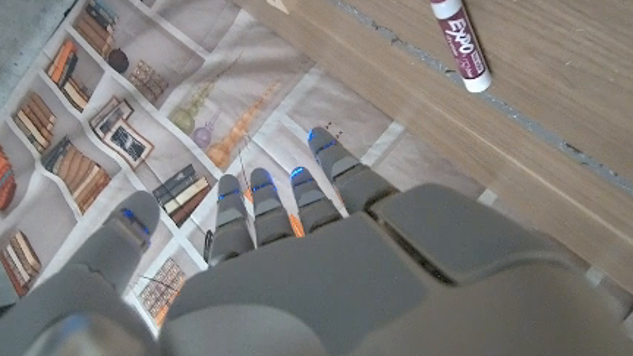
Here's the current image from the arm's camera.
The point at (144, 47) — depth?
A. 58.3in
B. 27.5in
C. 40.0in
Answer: B
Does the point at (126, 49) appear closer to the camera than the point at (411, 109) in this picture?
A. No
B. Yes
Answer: A
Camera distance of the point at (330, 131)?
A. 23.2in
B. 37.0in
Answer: A
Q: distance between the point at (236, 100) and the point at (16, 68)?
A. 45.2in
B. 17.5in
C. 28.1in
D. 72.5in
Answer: C
